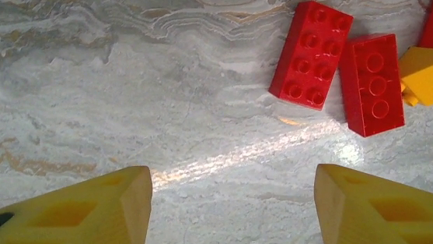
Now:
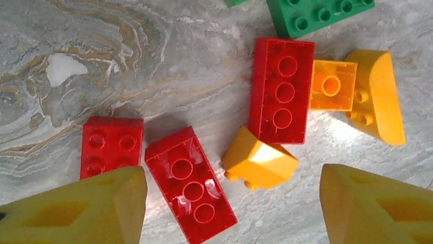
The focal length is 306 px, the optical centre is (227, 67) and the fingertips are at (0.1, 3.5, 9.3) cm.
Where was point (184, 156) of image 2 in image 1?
[380, 51]
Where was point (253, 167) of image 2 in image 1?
out of view
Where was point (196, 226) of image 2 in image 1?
[370, 119]
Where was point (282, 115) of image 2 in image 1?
out of view
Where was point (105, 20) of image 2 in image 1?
out of view
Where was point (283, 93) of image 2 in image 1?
out of view
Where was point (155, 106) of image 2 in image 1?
[349, 9]
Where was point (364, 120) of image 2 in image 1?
out of view
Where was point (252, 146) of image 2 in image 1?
out of view
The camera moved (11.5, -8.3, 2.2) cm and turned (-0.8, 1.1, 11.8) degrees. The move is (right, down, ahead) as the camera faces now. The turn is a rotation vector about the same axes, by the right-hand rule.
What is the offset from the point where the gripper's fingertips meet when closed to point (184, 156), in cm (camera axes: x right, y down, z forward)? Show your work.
Match in image 1: (380, 51)
Lens distortion: small
With the camera's turn undone = (380, 51) rotated by (0.8, -1.1, -11.8) degrees = (366, 17)
Parallax in x = 366 - 184 = 182 px
Pixels from centre = 366 - 227 = 139 px
Depth = (focal length × move right - pixels from centre × move ahead) / parallax = (306 × 11.5 - 139 × 2.2) / 182 = (3519 - 305.8) / 182 = 3213.2 / 182 = 17.7 cm
Right of the camera = (x - centre x) × depth / focal length = (184 - 227) × 17.7 / 306 = -2.5 cm
Down from the camera = (y - centre y) × depth / focal length = (156 - 67) × 17.7 / 306 = 5.1 cm
From the fingertips = (right, down, depth) - fingertips = (-2.5, 5.1, 17.7) - (0.1, 3.5, 9.3) = (-2.6, 1.6, 8.4) cm
If I closed now, would that point be between the fingertips? no
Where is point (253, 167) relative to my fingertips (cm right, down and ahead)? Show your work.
Match in image 1: out of view, so can't triangulate
Estimated depth ≈ 17.9 cm
Right of the camera = (x - centre x) × depth / focal length = (253 - 227) × 17.9 / 306 = 1.5 cm
Down from the camera = (y - centre y) × depth / focal length = (167 - 67) × 17.9 / 306 = 5.8 cm
From the fingertips = (right, down, depth) - fingertips = (1.5, 5.8, 17.9) - (0.1, 3.5, 9.3) = (1.4, 2.3, 8.6) cm
If I closed now, would that point be between the fingertips? no
